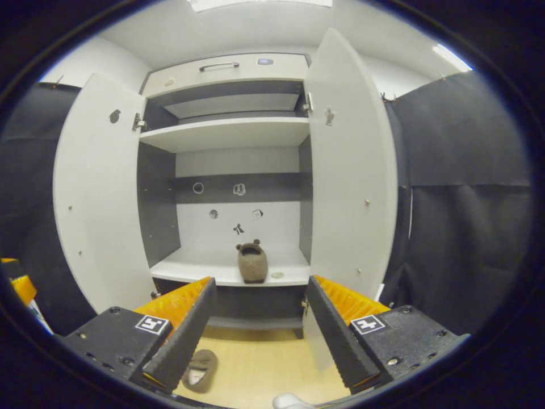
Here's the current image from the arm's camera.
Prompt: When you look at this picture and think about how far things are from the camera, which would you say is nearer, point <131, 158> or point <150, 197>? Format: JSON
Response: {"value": "point <131, 158>"}

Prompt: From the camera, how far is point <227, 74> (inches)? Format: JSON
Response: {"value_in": 15.1}

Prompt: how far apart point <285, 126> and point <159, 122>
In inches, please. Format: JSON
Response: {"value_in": 16.9}

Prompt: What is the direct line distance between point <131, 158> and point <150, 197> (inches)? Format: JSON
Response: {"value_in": 6.3}

